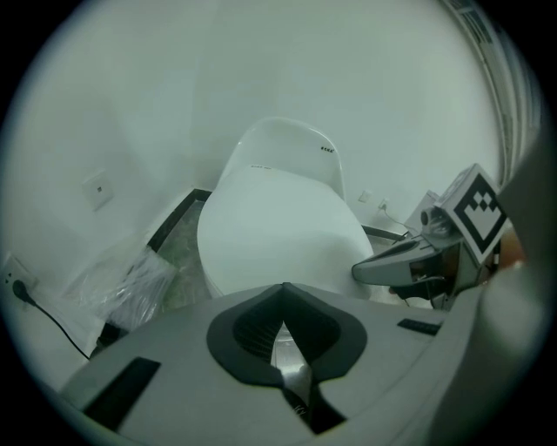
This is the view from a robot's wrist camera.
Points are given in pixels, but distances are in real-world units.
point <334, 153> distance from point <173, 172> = 75.1 cm
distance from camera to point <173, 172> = 54.2 cm
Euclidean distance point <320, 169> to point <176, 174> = 71.2 cm
